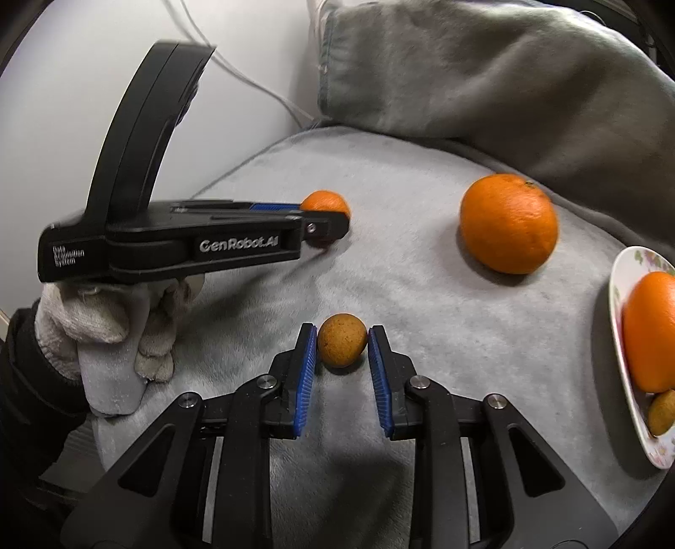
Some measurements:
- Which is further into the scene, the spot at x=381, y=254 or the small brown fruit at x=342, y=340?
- The spot at x=381, y=254
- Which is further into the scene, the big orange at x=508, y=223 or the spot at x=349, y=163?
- The spot at x=349, y=163
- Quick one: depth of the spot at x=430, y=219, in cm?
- About 19.4 cm
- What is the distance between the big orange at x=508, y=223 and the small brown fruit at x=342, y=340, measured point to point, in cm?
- About 11.1 cm
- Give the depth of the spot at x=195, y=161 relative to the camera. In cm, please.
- About 27.8 cm
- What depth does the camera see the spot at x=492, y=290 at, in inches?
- About 5.7 in
